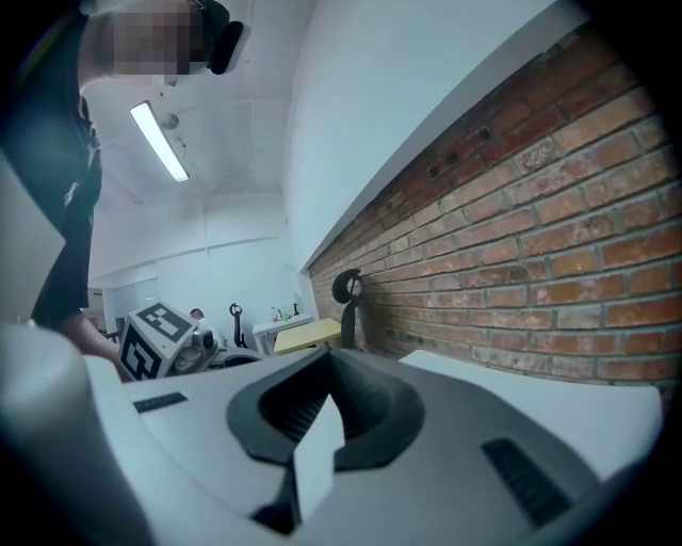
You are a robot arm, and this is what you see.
The real-world distance between point <317, 314> and point <443, 199> is approximately 2228 millimeters.
The vector from point <243, 193> to point <421, 304> has a length of 3034 millimeters.
Point <420, 159> and point <220, 175> are 2818 millimeters apart.
Between point <328, 214> and point <317, 314>, the one more in the foreground is point <328, 214>.
Relative to the camera, point <443, 199> sits at a depth of 414 millimeters.
In this image, the depth of point <420, 159> is roughly 441 millimeters.
By my estimate, point <243, 193> is 2383 millimeters from the camera.
